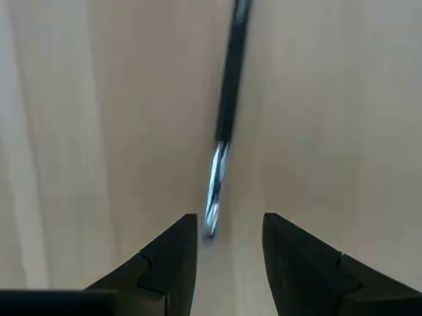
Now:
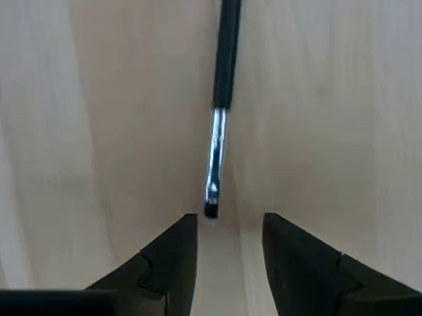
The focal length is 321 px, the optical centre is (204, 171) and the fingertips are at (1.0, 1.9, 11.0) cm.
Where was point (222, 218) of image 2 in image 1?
[219, 236]
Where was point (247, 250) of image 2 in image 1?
[240, 266]
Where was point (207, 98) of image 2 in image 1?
[210, 139]
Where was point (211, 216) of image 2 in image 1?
[210, 236]
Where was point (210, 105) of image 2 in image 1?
[212, 144]
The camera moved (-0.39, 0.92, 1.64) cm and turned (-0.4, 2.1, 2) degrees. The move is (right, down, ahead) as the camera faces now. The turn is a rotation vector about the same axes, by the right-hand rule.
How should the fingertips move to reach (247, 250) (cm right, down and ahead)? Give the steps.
Same point in image 1: (240, 266)
Lens distortion: small
Corrected for the turn = (240, 266) rotated by (0.4, -2.1, -2) degrees = (231, 262)
Parallax in x = 231 − 247 = -16 px
Pixels from centre = 231 − 204 = 27 px
Depth = (focal length × move right − pixels from centre × move ahead) ÷ parallax = (321 × (-0.39) − 27 × 1.64) ÷ (-16) = (-125.19 − 44.28) ÷ (-16) = -169.47 ÷ (-16) = 10.6 cm
Right of the camera = (x − centre x) × depth ÷ focal length = (247 − 204) × 10.6 ÷ 321 = 1.4 cm
Down from the camera = (y − centre y) × depth ÷ focal length = (250 − 171) × 10.6 ÷ 321 = 2.6 cm
From the fingertips = (right, down, depth) − fingertips = (1.4, 2.6, 10.6) − (1.0, 1.9, 11.0) = (0.4, 0.7, -0.4) cm
Is that point where the fingertips would close? yes
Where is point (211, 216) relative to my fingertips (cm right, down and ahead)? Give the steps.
Same point in image 1: (210, 236)
Lens distortion: small
Corrected for the turn = (210, 236) rotated by (0.4, -2.1, -2) degrees = (200, 234)
Parallax in y = 234 − 216 = 18 px
Pixels from centre = 234 − 171 = 63 px
Depth = (focal length × move down − pixels from centre × move ahead) ÷ parallax = (321 × 0.92 − 63 × 1.64) ÷ 18 = (295.32 − 103.32) ÷ 18 = 192 ÷ 18 = 10.7 cm
Right of the camera = (x − centre x) × depth ÷ focal length = (211 − 204) × 10.7 ÷ 321 = 0.2 cm
Down from the camera = (y − centre y) × depth ÷ focal length = (216 − 171) × 10.7 ÷ 321 = 1.5 cm
From the fingertips = (right, down, depth) − fingertips = (0.2, 1.5, 10.7) − (1.0, 1.9, 11.0) = (-0.8, -0.4, -0.3) cm
Is that point where the fingertips would close? yes
